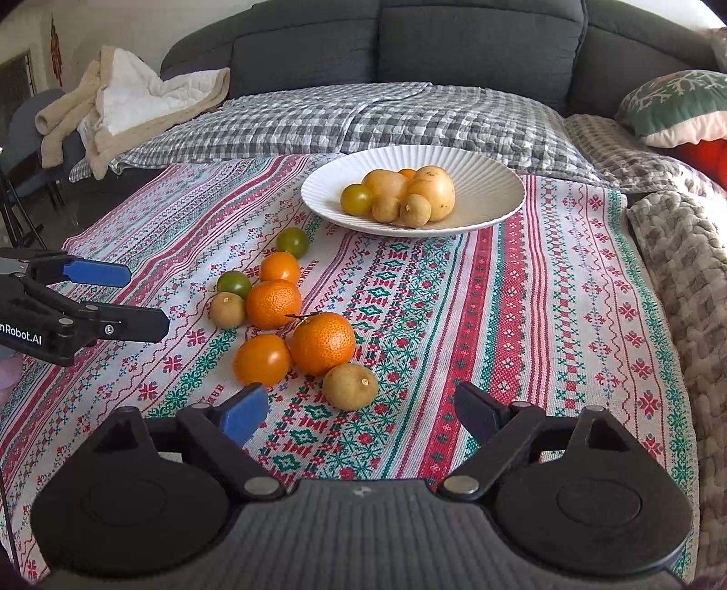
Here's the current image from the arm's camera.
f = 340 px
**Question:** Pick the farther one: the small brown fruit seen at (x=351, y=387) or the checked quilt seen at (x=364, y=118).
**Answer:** Of the two, the small brown fruit seen at (x=351, y=387) and the checked quilt seen at (x=364, y=118), the farther is the checked quilt.

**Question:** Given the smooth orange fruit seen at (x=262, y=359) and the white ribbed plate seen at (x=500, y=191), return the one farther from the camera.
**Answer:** For the smooth orange fruit seen at (x=262, y=359) versus the white ribbed plate seen at (x=500, y=191), the deeper object is the white ribbed plate.

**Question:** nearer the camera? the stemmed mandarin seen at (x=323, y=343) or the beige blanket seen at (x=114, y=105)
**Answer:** Looking at the stemmed mandarin seen at (x=323, y=343) and the beige blanket seen at (x=114, y=105), the camera sits closer to the stemmed mandarin.

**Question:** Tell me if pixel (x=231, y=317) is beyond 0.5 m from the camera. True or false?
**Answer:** False.

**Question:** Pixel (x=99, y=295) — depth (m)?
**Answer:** The range from the camera to pixel (x=99, y=295) is 0.283 m.

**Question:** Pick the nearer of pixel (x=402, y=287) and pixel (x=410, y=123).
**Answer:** From the camera's viewpoint, the closer of pixel (x=402, y=287) and pixel (x=410, y=123) is pixel (x=402, y=287).

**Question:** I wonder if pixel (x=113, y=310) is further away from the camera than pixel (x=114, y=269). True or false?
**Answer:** False.

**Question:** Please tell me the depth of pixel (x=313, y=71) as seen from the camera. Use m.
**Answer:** The camera sees pixel (x=313, y=71) at a depth of 0.864 m.

